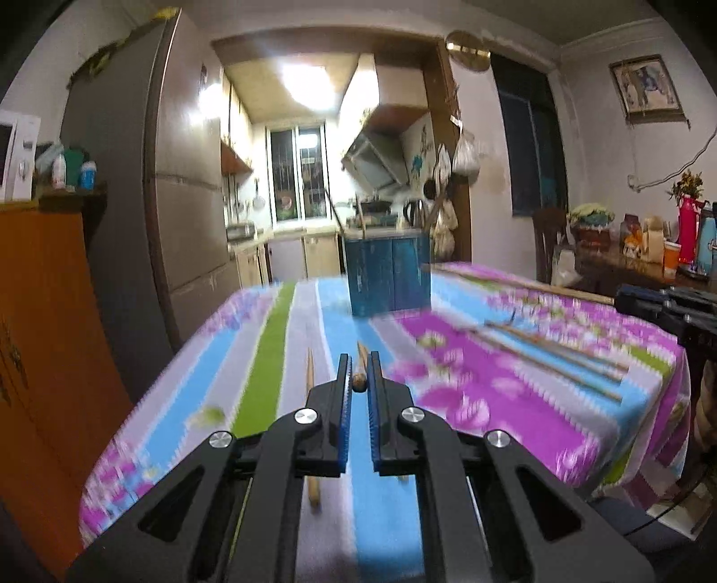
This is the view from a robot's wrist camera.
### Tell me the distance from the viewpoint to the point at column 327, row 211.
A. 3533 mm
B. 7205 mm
A. 3533 mm

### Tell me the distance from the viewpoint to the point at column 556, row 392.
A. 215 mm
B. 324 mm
A. 215 mm

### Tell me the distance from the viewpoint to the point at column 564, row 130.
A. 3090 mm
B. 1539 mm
B. 1539 mm

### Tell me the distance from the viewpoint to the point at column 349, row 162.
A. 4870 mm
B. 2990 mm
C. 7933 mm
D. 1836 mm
B. 2990 mm

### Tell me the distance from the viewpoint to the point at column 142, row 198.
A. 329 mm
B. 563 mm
B. 563 mm

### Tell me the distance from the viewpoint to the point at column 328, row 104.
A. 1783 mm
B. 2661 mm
B. 2661 mm

